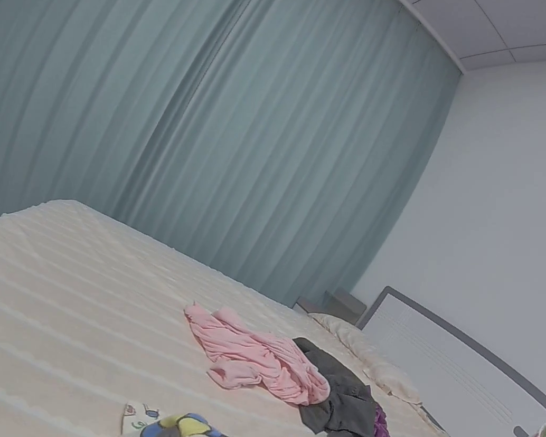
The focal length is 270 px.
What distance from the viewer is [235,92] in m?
1.618

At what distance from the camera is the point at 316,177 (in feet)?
6.179

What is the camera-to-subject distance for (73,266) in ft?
1.721

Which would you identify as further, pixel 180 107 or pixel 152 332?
pixel 180 107

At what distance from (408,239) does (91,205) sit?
84.50 inches

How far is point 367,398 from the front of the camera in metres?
0.627

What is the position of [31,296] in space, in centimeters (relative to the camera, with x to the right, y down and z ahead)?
(-40.9, 11.6, 33.5)

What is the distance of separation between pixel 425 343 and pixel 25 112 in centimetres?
267.3

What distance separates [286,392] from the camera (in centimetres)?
54.3

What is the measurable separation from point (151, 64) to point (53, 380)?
5.562ft

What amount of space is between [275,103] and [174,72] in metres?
0.616

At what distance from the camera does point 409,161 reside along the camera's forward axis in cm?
215.8

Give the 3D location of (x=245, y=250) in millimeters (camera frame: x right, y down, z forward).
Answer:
(-171, 206, 1775)

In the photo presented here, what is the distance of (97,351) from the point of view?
0.324 meters

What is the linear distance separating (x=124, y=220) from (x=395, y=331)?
1.802 metres

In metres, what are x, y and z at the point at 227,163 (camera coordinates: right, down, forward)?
(-0.256, -0.332, 1.654)

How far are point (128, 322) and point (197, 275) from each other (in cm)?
62.9

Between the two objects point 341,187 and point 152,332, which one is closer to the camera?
point 152,332

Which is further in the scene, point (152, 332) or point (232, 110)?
point (232, 110)

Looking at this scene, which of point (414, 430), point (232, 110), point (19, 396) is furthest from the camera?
point (232, 110)

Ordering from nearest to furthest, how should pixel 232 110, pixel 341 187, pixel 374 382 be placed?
pixel 374 382, pixel 232 110, pixel 341 187

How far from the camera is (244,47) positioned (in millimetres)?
1603

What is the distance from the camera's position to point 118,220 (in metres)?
1.458
